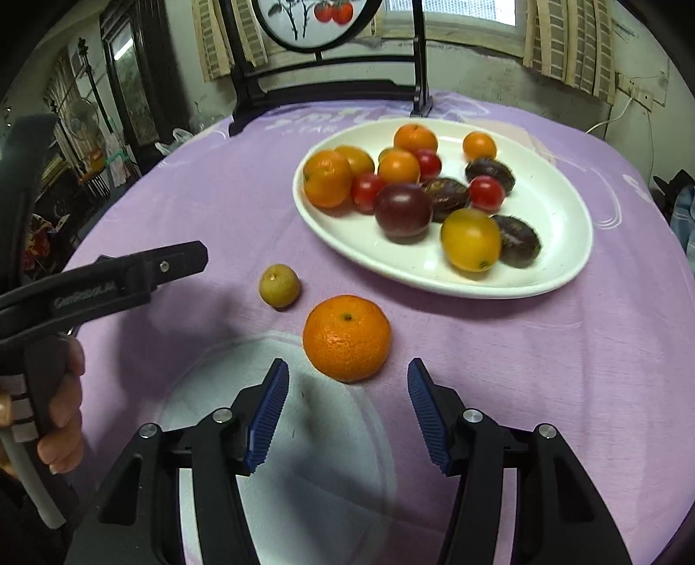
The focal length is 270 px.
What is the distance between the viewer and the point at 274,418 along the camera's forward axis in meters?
0.09

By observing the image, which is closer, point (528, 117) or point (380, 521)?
point (380, 521)

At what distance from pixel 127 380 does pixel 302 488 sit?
0.523 ft

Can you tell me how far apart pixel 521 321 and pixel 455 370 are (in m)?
0.06

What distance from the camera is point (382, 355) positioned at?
12.4cm

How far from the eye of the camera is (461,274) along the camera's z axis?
0.523 feet

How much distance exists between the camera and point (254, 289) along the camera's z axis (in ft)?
0.60

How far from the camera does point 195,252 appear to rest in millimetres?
132

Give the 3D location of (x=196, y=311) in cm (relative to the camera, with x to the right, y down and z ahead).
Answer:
(-11.5, 1.2, 17.7)

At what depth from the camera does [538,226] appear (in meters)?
0.18

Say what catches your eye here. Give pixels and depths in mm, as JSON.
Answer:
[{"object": "mandarin", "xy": [347, 337], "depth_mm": 120}, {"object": "white plate", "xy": [560, 204], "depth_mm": 180}]

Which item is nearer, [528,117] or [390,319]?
[390,319]

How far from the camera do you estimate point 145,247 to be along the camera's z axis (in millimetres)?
237

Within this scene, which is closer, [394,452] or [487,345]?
[394,452]

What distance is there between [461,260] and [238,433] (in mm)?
139

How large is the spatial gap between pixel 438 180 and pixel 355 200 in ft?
0.22

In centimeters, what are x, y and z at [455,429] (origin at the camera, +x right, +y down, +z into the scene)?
(3.4, 4.2, 7.2)

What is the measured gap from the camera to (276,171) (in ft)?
0.90
